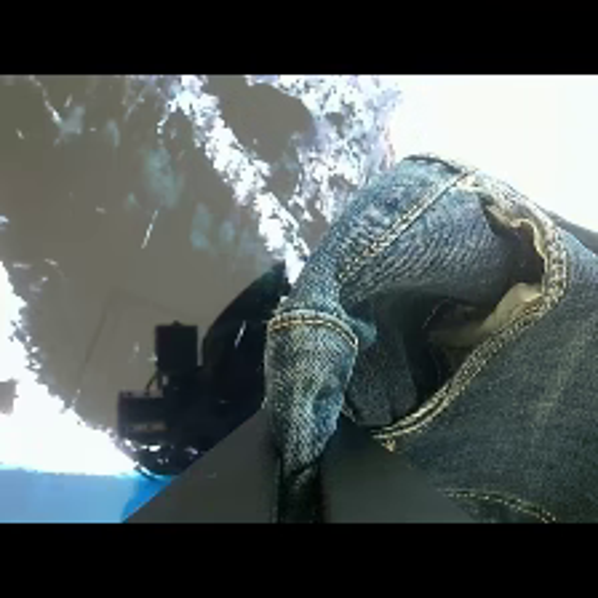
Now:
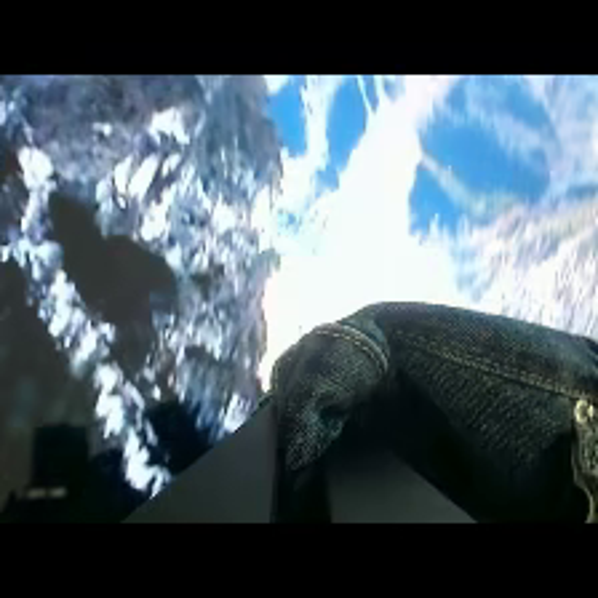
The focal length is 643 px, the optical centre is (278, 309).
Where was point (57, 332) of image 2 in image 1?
[222, 168]
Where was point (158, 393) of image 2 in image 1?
[309, 216]
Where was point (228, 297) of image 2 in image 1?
[359, 133]
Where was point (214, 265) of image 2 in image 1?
[346, 106]
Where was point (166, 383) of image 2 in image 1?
[314, 207]
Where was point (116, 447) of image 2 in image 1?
[279, 258]
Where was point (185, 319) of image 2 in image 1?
[325, 153]
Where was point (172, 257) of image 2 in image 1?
[308, 100]
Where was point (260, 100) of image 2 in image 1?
out of view
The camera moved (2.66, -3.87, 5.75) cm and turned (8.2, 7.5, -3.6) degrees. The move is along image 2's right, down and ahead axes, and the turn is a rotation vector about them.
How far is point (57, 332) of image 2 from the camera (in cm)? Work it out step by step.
In image 1: (222, 168)
Lens distortion: small
Corrected for the turn = (222, 168) rotated by (-8.2, -7.5, 3.6) degrees = (144, 255)
Disparity in x = 144 - 57 = 87 px
Pixels from centre = 144 - 278 = -134 px
Depth = (focal length * move right - pixels from centre * move ahead) / disparity = (643 * 2.66 - (-134) * 5.75) / 87 = (1710.38 - (-770.5)) / 87 = 2480.88 / 87 = 28.5 cm
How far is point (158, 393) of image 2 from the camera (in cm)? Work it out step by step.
In image 1: (309, 216)
Lens distortion: small
Corrected for the turn = (309, 216) rotated by (-8.2, -7.5, 3.6) degrees = (228, 308)
Disparity in y = 308 - 393 = -85 px
Pixels from centre = 308 - 309 = -1 px
Depth = (focal length * move down - pixels from centre * move ahead) / disparity = (643 * (-3.87) - (-1) * 5.75) / (-85) = (-2488.41 - (-5.75)) / (-85) = -2482.66 / (-85) = 29.2 cm
